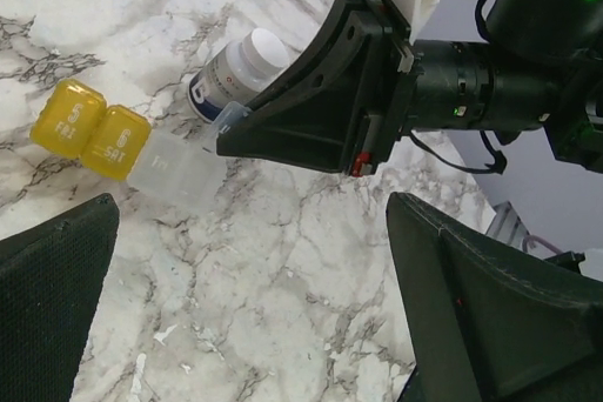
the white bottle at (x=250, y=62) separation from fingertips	22.7 centimetres.
